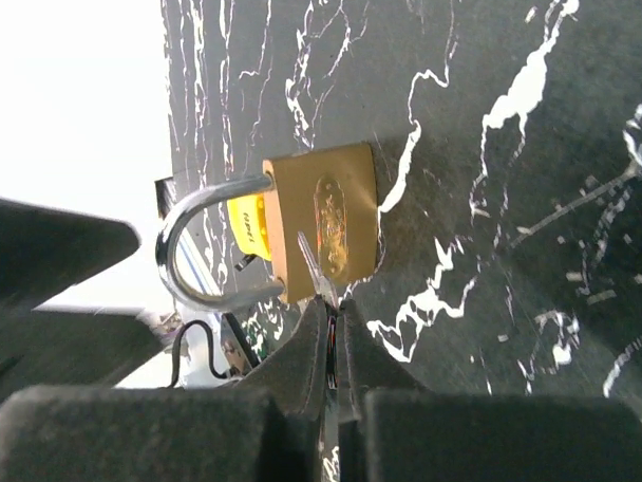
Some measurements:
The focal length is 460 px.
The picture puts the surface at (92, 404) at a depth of 3.4 centimeters.
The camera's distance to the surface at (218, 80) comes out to 35.2 centimeters.
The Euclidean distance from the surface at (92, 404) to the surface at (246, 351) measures 44.2 centimeters.
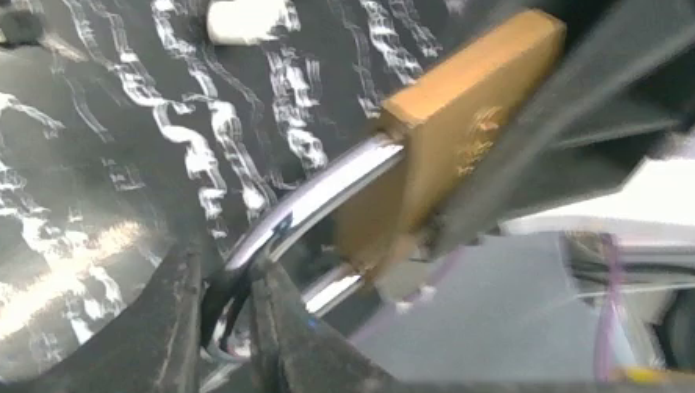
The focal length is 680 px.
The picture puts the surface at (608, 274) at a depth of 88.4 centimeters.
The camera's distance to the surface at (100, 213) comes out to 47.1 centimeters.
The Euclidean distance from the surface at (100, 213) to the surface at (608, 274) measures 64.7 centimeters.
